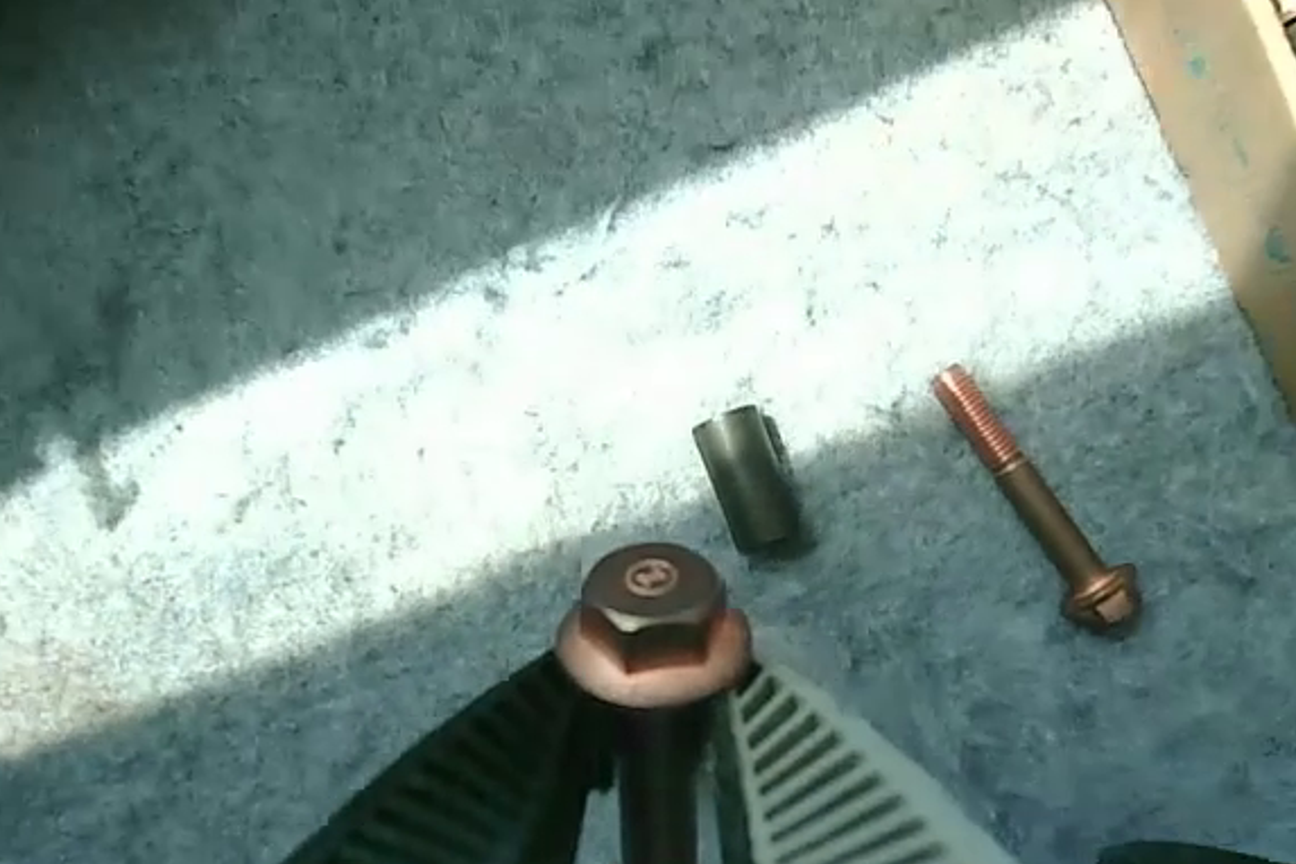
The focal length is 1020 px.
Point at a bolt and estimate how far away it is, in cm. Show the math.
Position in the image: (1104, 602)
Edges: (944, 408), (1128, 626)
Apparent span = √((1128 - 944)² + (626 - 408)²) = 285 px
Real span ≈ 7.0 cm
Distance = focal length × real span / apparent span = 1020 × 7.0 / 285 = 25.1 cm
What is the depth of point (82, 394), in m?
0.282
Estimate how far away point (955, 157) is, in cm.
25.7
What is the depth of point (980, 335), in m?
0.258
